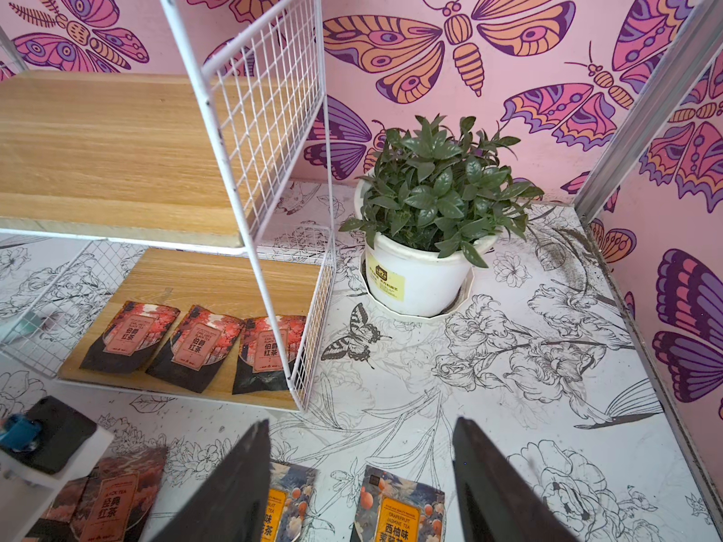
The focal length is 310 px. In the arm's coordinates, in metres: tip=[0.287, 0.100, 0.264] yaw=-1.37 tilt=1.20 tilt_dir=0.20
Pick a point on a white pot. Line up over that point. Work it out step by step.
White pot: at (413, 279)
Going straight down, the gripper lands at: (360, 520)
Error right in the picture ~ 0.056 m
Error up in the picture ~ 0.190 m
Picture right, in the arm's axes = (cos(yaw), sin(yaw)) = (cos(-1.37), sin(-1.37)) = (0.199, -0.980)
Picture up, in the arm's axes = (-sin(yaw), cos(yaw)) = (0.980, 0.199)
Move = error right * picture right + error up * picture up = 0.056 * (0.199, -0.980) + 0.190 * (0.980, 0.199) = (0.197, -0.017) m
Target = tip + move = (0.287, 0.100) + (0.197, -0.017) = (0.484, 0.083) m
Length of the move = sqrt(0.197**2 + (-0.017)**2) = 0.198 m
Lined up before moving (within 0.02 m)? 0.198 >= 0.02, so no
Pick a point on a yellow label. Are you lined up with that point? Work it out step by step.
Yellow label: at (398, 516)
Going straight down, the gripper lands at: (360, 520)
Error right in the picture ~ 0.035 m
Error up in the picture ~ 0.002 m
Picture right, in the arm's axes = (cos(yaw), sin(yaw)) = (cos(-1.37), sin(-1.37)) = (0.199, -0.980)
Picture up, in the arm's axes = (-sin(yaw), cos(yaw)) = (0.980, 0.199)
Move = error right * picture right + error up * picture up = 0.035 * (0.199, -0.980) + 0.002 * (0.980, 0.199) = (0.009, -0.034) m
Target = tip + move = (0.287, 0.100) + (0.009, -0.034) = (0.296, 0.066) m
Length of the move = sqrt(0.009**2 + (-0.034)**2) = 0.035 m
Lined up (within 0.02 m)? 0.035 >= 0.02, so no
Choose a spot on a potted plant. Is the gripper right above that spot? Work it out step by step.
Potted plant: at (437, 193)
Going straight down, the gripper lands at: (360, 520)
Error right in the picture ~ 0.064 m
Error up in the picture ~ 0.194 m
Picture right, in the arm's axes = (cos(yaw), sin(yaw)) = (cos(-1.37), sin(-1.37)) = (0.199, -0.980)
Picture up, in the arm's axes = (-sin(yaw), cos(yaw)) = (0.980, 0.199)
Move = error right * picture right + error up * picture up = 0.064 * (0.199, -0.980) + 0.194 * (0.980, 0.199) = (0.203, -0.024) m
Target = tip + move = (0.287, 0.100) + (0.203, -0.024) = (0.490, 0.076) m
Length of the move = sqrt(0.203**2 + (-0.024)**2) = 0.204 m
Lined up (within 0.02 m)? 0.204 >= 0.02, so no
